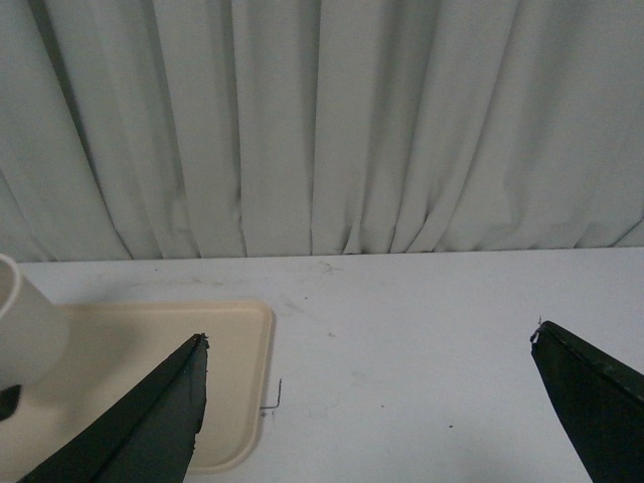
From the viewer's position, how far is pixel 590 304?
0.519 metres

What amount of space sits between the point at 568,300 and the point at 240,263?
45.8cm

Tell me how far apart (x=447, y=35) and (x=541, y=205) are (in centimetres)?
28.5

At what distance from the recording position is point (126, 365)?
16.99 inches

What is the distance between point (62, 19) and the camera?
42.0 cm

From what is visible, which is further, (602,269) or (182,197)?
(602,269)

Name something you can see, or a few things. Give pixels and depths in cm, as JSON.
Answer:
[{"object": "plate", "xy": [226, 382], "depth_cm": 41.3}]

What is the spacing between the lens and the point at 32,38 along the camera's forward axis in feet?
1.387

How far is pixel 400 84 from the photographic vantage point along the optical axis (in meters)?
0.474

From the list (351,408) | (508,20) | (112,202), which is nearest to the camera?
(351,408)

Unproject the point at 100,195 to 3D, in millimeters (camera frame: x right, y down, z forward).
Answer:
(-305, -69, 545)

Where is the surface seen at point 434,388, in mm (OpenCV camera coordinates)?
(113, 145, 405)

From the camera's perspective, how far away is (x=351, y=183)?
526 mm

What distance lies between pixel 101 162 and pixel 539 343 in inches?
21.73

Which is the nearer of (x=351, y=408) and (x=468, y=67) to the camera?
(x=351, y=408)

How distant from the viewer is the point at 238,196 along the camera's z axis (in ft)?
1.793

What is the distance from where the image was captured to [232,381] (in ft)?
1.355

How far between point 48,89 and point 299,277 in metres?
0.377
